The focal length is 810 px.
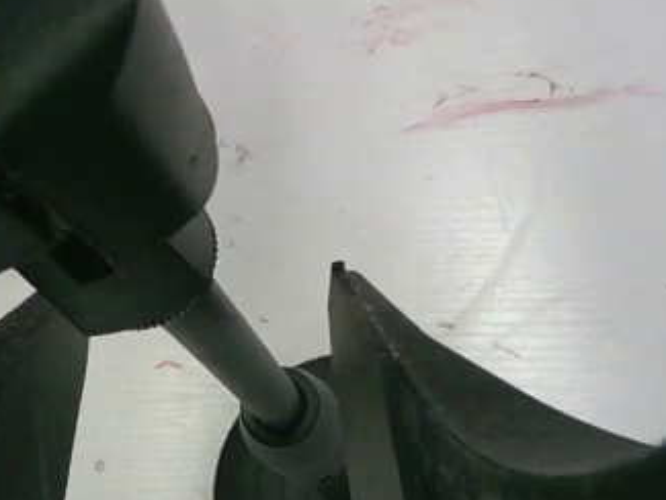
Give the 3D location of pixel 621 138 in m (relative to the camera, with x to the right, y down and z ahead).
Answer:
(0.128, -0.051, 0.372)

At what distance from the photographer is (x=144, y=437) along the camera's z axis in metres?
0.345

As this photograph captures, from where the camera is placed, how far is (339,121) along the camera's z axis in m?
0.397

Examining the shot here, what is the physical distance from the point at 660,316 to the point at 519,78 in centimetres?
12.8

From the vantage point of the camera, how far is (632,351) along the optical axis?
33.4cm

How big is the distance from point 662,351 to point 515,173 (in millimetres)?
96

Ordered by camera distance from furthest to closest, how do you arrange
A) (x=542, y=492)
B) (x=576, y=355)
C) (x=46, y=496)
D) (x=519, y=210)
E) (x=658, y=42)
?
(x=658, y=42)
(x=519, y=210)
(x=576, y=355)
(x=46, y=496)
(x=542, y=492)

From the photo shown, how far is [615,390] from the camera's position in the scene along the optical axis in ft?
1.078

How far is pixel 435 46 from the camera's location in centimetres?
40.7

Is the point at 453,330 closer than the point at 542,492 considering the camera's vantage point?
No

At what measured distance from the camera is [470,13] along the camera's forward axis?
0.412 meters

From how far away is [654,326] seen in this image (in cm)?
33.6

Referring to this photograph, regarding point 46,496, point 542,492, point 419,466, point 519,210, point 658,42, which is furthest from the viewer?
point 658,42

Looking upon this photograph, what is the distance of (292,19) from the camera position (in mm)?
428

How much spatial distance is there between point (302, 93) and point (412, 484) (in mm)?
344

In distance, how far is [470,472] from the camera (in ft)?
0.208

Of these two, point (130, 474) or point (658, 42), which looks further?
point (658, 42)

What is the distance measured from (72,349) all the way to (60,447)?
0.016 metres

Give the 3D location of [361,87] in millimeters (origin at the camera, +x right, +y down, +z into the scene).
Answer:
(14, -82, 403)

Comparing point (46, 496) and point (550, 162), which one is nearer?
point (46, 496)

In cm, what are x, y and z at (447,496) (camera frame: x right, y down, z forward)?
(0.9, 2.0, 6.7)

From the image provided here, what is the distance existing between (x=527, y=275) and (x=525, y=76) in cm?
10.2

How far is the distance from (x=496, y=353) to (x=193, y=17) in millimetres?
245
